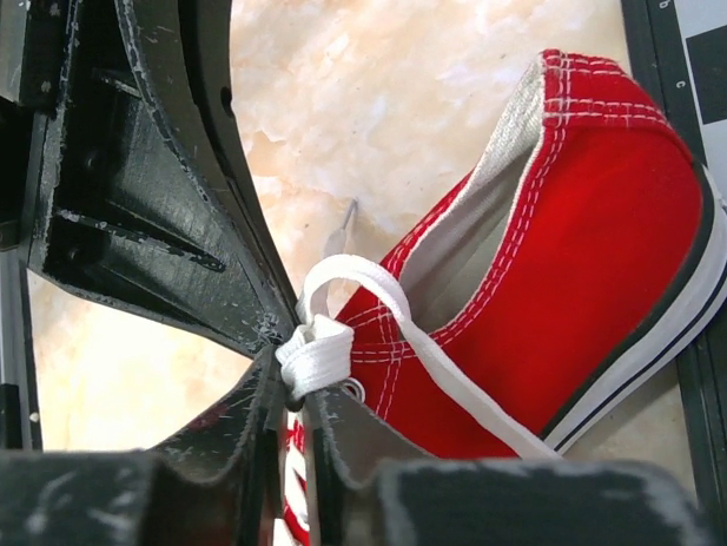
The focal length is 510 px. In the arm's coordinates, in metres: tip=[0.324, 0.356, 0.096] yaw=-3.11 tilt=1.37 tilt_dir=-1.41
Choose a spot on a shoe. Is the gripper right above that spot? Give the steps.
Shoe: pixel (560, 271)
Where the gripper would land: (403, 410)
Offset right in the picture ≈ 0.073 m
Offset up in the picture ≈ 0.013 m
Picture right, in the arm's axes = (cos(yaw), sin(yaw)) = (cos(-3.11), sin(-3.11)) = (-1.000, -0.032)
Picture up, in the arm's axes = (-sin(yaw), cos(yaw)) = (0.032, -1.000)
Move = offset right * picture right + offset up * picture up = 0.073 * (-1.000, -0.032) + 0.013 * (0.032, -1.000) = (-0.073, -0.015) m
Goal = tip + move = (0.324, 0.356) + (-0.073, -0.015) = (0.251, 0.341) m
Length of the move = sqrt((-0.073)^2 + (-0.015)^2) = 0.075 m
Lined up (within 0.02 m)? 0.075 >= 0.02, so no
